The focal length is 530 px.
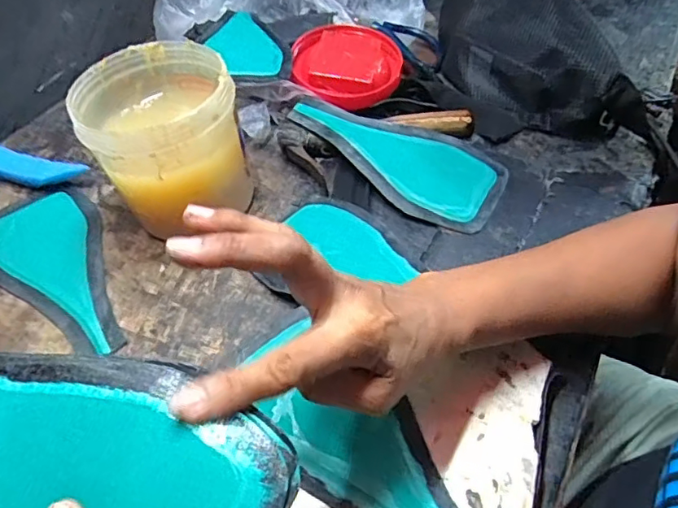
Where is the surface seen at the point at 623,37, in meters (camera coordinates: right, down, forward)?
(0.357, -0.271, 0.631)

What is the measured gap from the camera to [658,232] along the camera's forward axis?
0.354m

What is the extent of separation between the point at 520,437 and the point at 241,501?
0.191 m

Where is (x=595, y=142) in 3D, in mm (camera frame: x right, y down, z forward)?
(259, -113, 516)

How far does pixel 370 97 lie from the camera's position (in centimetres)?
54.8

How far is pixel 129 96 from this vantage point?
47.5 centimetres

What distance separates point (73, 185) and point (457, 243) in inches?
14.85

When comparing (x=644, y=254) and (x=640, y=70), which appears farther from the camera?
(x=640, y=70)

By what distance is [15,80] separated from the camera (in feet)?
2.029

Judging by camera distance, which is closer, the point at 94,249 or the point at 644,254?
the point at 644,254

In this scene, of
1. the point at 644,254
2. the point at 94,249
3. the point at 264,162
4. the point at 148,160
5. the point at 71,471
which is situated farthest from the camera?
the point at 264,162

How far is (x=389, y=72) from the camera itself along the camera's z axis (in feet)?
1.875

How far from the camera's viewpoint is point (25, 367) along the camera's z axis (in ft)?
0.791

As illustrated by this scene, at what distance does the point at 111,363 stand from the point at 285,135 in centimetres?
32.4

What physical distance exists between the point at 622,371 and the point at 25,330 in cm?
56.1

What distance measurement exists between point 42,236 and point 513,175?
1.429 ft

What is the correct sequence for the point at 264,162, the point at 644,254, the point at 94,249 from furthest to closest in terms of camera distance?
the point at 264,162
the point at 94,249
the point at 644,254

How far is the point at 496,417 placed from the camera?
33.9cm

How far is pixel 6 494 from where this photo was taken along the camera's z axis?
9.03 inches

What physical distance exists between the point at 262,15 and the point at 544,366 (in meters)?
0.563

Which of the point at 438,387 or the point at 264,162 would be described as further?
the point at 264,162

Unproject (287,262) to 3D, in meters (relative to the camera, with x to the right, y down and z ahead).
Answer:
(-0.022, 0.003, 0.233)

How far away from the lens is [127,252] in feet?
1.584
